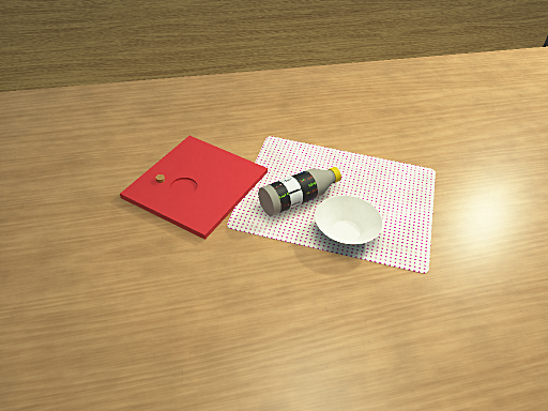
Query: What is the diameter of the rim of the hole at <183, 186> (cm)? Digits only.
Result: 5.2
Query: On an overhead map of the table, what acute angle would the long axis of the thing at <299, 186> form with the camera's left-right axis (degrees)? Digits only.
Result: 32
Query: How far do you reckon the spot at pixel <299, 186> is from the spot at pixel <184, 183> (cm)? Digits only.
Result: 22.5
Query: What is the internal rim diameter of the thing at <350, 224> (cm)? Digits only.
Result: 11.8
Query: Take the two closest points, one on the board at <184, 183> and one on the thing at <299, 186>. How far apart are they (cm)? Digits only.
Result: 3.2
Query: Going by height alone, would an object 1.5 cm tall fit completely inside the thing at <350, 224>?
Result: yes
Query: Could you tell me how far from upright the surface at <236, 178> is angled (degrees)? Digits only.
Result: 90
